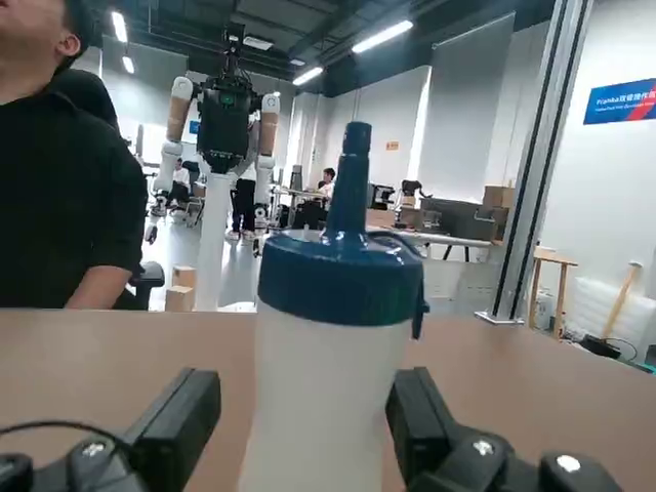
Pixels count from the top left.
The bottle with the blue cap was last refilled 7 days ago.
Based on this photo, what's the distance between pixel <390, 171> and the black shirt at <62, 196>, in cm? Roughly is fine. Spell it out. Five hundred seventy-three centimetres.
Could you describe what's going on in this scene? A squeeze bottle with a blue cap and a pointed nozzle stands at a brown tabletop, between the two black jaws of a gripper. A person in black sits on the left, and a robot with two arms stands behind the table. The room beyond looks like a lab or workshop, with desks, boxes and people in the background.
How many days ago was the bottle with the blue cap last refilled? It was last refilled 7 days ago.
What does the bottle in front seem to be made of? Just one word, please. Plastic
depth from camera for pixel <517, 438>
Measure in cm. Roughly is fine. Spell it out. Thirty-two centimetres.
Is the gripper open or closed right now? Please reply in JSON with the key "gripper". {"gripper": "open"}
